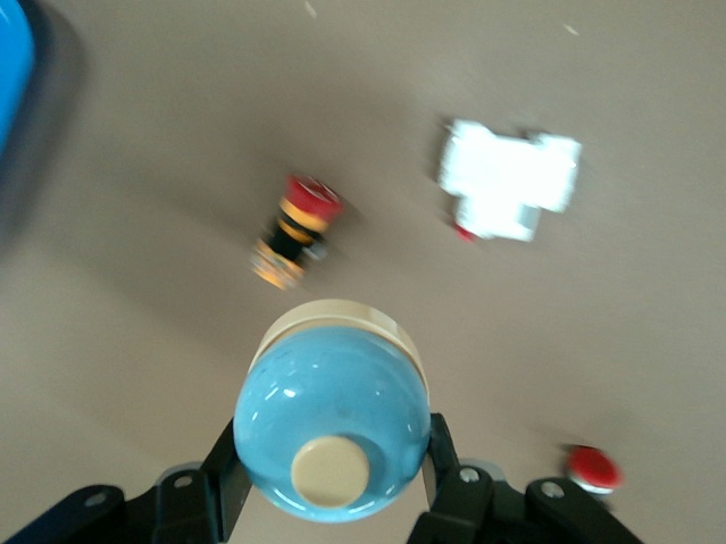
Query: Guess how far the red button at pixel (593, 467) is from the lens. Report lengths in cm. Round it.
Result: ~35 centimetres
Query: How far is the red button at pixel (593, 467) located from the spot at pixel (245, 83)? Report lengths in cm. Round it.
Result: ~40 centimetres
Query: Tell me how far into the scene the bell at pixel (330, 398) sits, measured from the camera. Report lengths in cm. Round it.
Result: ~12 centimetres
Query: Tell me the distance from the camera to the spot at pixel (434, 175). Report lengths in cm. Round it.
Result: ~31 centimetres
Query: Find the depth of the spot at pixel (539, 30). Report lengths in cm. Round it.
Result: ~27 centimetres
